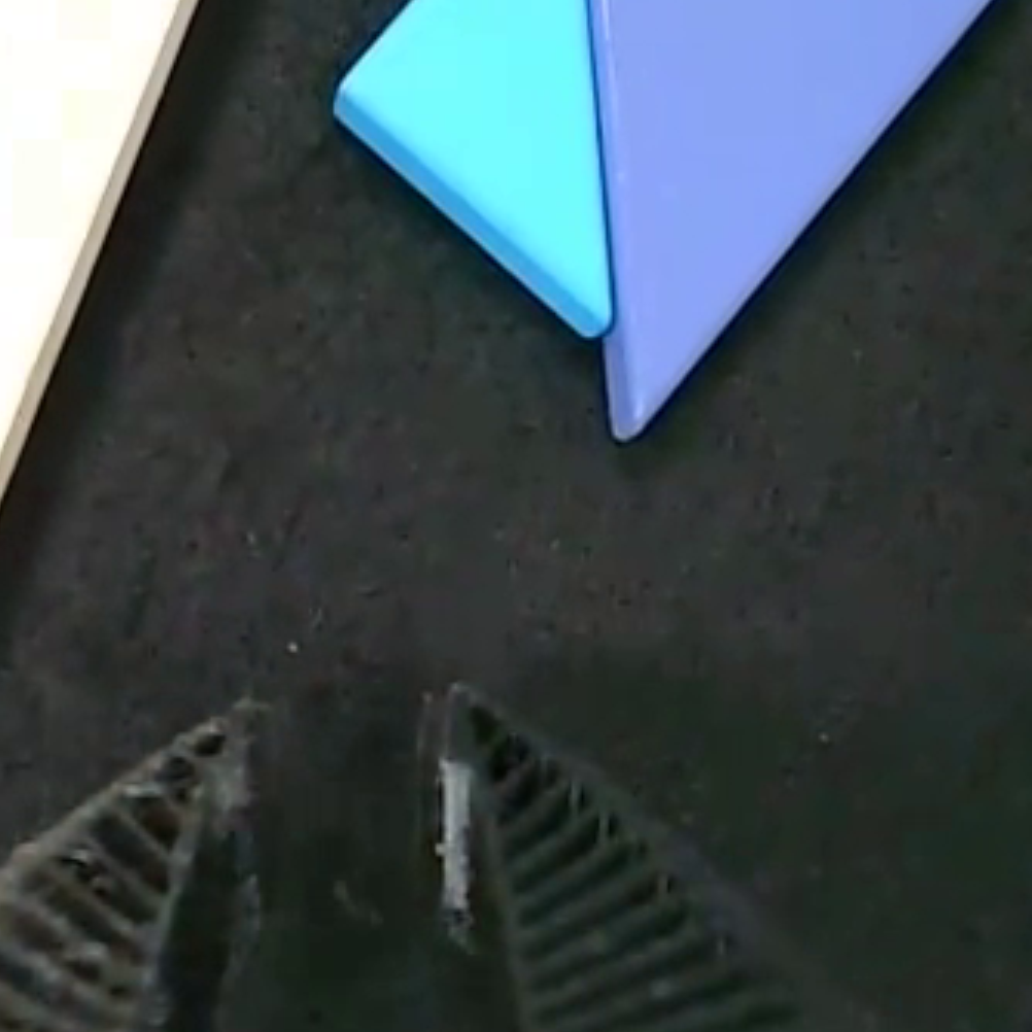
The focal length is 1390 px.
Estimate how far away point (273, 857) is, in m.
0.142
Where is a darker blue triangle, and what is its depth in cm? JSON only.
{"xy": [780, 91], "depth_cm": 14.2}
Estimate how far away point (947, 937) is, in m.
0.152
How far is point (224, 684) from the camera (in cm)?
14.1
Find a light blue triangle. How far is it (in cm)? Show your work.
Position in the image: (502, 72)
Opposite edges: (334, 110), (593, 89)
Span in the image = √((593 - 334)² + (110 - 89)²) = 260 px
Physical span ≈ 2.6 cm
Depth = focal length · physical span / span in the image = 1390 · 2.6 / 260 = 13.9 cm
